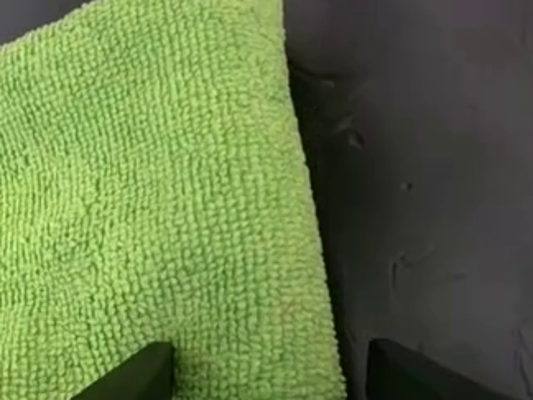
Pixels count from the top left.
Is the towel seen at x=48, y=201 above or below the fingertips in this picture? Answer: In the picture, the towel seen at x=48, y=201 is above the fingertips.
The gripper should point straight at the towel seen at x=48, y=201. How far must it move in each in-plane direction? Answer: Correction is 5.1 cm left and 2.6 cm up.
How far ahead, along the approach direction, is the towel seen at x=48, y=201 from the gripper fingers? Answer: 2.9 cm forward.
